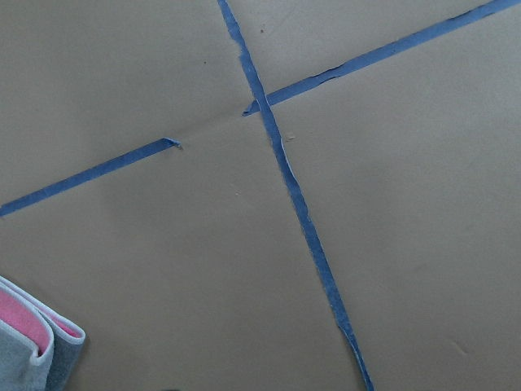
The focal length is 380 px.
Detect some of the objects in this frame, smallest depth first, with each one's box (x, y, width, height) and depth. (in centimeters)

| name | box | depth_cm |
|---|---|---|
| blue tape strip | [243, 0, 278, 116] | 30.0 |
| blue tape strip | [217, 0, 157, 391] | 30.8 |
| gray and pink cloth | [0, 276, 85, 115] | 33.3 |
| blue tape strip | [0, 138, 181, 79] | 33.4 |

